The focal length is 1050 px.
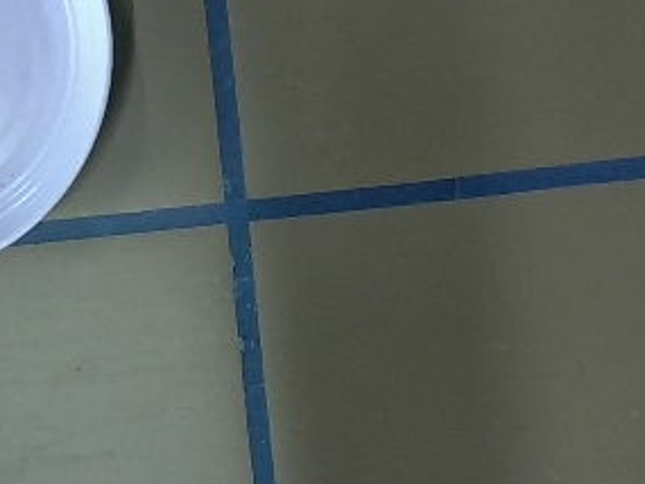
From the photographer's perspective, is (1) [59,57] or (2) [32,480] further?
(2) [32,480]

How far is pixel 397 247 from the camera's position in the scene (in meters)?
0.48

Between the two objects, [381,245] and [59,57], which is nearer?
[59,57]

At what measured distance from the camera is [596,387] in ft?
1.62

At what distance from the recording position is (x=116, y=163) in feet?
1.52

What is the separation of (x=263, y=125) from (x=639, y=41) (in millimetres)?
168

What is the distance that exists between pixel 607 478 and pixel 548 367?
0.06 metres

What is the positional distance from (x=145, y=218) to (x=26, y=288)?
0.06 meters

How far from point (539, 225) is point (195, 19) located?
179mm

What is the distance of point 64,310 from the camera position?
0.47 m

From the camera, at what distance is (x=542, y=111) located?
0.47 m

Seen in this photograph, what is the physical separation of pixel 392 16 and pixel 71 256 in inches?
7.06

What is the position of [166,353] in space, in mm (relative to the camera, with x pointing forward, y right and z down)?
(477, -71, 51)

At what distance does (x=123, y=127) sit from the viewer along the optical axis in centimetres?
46.0

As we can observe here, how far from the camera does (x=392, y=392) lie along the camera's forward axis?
48.7 centimetres

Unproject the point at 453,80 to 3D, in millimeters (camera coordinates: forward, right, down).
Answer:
(469, 58, -72)

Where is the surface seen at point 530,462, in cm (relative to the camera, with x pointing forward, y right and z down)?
(49.7, 9.4, 10.0)

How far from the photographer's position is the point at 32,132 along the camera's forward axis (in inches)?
17.78

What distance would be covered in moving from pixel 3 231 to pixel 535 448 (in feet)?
0.85

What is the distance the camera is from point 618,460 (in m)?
0.50
